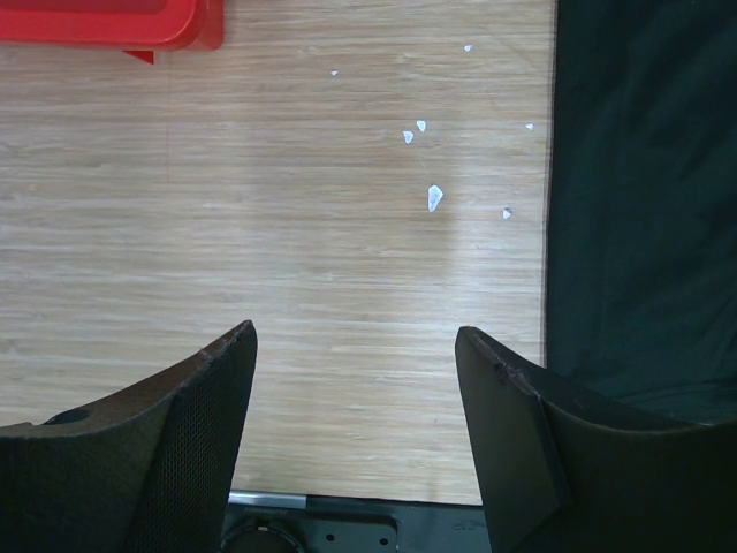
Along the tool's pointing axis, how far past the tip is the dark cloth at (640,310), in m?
About 0.086 m, forward only.
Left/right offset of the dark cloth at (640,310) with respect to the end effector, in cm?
Best guess: 17.8 cm to the right.
